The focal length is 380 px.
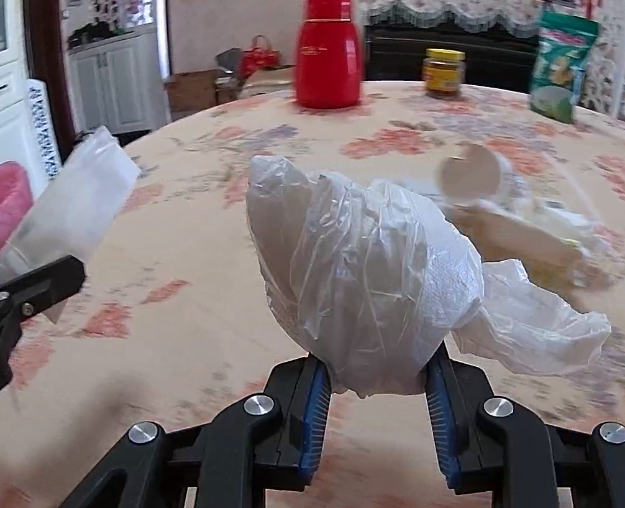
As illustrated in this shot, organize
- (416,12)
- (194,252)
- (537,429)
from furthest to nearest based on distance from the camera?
(416,12)
(194,252)
(537,429)

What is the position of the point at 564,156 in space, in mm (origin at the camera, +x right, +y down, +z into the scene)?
(386, -152, 487)

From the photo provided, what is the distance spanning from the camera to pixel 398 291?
9.5 centimetres

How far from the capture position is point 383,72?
2122 mm

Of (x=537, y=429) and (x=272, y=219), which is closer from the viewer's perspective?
(x=537, y=429)

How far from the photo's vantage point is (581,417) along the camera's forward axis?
6.38 inches

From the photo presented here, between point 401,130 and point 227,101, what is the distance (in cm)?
369.9

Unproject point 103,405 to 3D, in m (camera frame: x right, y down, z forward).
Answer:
(-0.130, 0.091, 0.195)

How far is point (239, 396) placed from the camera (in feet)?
0.665

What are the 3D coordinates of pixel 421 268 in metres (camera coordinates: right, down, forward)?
(0.028, 0.004, 0.097)

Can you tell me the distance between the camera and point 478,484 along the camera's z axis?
2.37 inches

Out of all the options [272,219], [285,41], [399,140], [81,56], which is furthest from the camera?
[285,41]

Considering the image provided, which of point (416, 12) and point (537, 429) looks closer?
point (537, 429)

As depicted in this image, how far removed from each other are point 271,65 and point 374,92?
129.53 inches

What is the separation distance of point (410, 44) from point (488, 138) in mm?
1860

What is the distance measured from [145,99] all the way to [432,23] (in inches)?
91.89

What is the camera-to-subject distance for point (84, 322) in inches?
9.95

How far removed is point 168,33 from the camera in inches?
141.43

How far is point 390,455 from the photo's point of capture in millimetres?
167

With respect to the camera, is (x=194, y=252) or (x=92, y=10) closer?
(x=194, y=252)

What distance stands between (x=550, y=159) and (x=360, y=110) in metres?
0.352

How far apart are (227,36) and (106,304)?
13.651 ft

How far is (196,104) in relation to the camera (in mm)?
3828
